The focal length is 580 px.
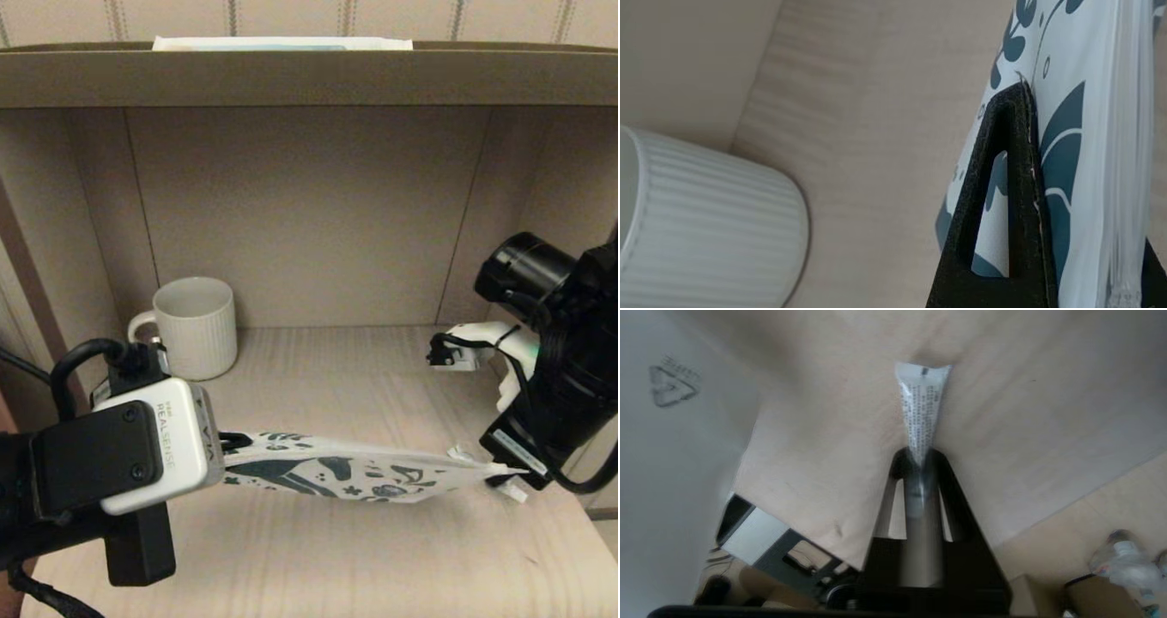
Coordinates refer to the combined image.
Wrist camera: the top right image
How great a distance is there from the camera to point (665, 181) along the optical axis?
26.4 cm

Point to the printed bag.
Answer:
(1096, 62)

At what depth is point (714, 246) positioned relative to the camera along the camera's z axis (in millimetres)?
281

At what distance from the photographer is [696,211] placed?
10.78 inches

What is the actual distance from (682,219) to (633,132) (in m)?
0.044

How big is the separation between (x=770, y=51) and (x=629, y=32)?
82 millimetres

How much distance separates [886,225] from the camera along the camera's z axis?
0.961 ft

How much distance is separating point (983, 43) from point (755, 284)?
0.536ft

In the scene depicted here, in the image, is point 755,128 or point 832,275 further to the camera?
point 755,128

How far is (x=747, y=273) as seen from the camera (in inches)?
11.64

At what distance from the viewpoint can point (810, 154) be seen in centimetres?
34.4

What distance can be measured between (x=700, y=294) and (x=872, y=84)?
135mm

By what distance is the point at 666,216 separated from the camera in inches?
10.31

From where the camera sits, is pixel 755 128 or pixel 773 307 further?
pixel 755 128

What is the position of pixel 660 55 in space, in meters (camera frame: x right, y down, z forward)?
(-0.139, -0.060, 0.371)

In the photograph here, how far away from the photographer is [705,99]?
392 mm

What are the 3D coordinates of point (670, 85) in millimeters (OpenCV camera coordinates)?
(-135, -43, 378)
